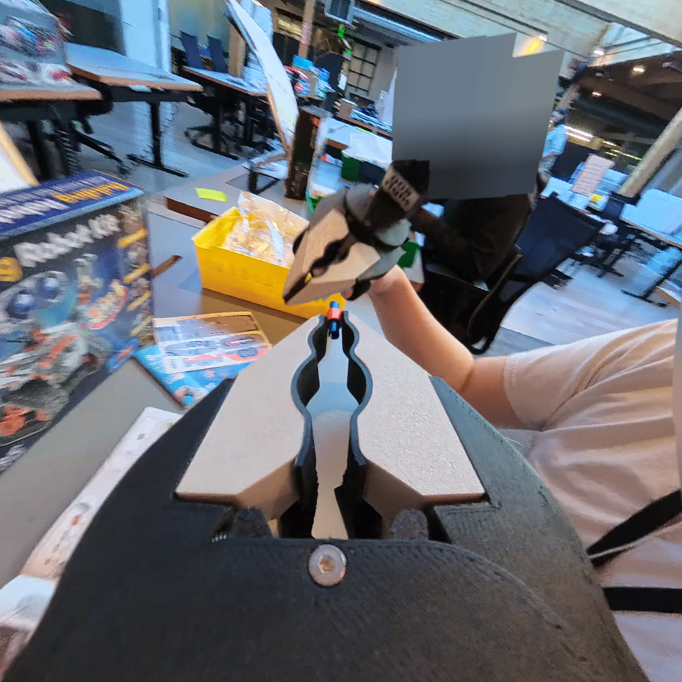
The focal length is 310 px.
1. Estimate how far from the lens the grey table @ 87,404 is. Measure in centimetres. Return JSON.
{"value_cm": 37.9}
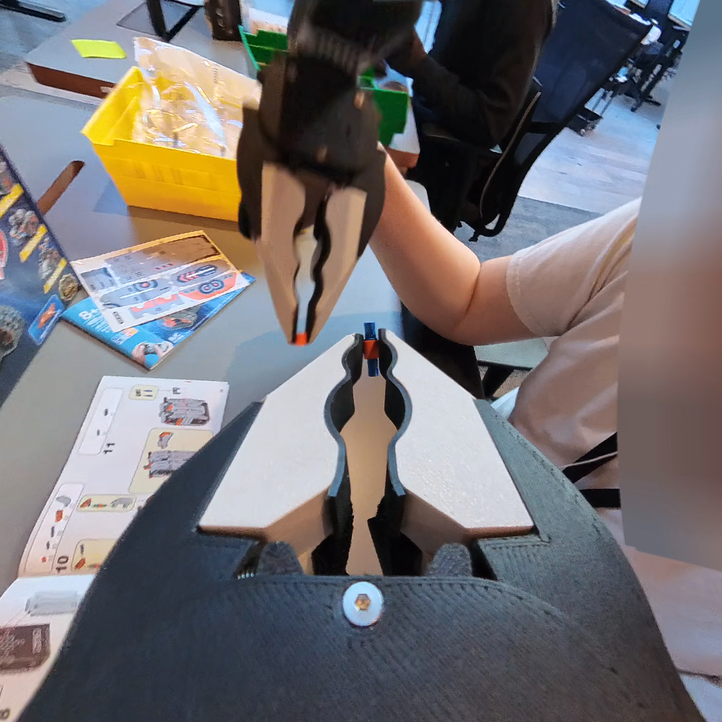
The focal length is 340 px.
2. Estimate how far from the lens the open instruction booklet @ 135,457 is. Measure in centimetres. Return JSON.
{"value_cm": 33.5}
